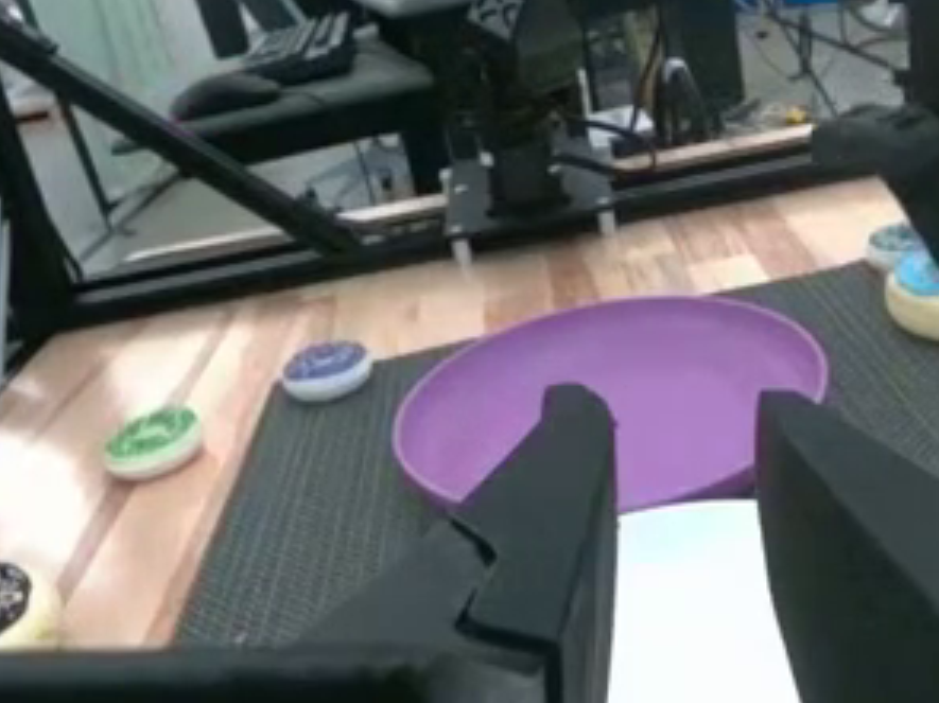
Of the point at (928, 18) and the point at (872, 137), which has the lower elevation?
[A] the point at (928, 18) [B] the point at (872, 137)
[B] the point at (872, 137)

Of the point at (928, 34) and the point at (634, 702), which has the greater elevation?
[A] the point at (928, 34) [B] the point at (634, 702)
[A] the point at (928, 34)

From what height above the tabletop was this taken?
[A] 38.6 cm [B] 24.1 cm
[B] 24.1 cm

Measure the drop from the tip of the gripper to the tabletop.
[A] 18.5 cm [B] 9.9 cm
[A] 18.5 cm

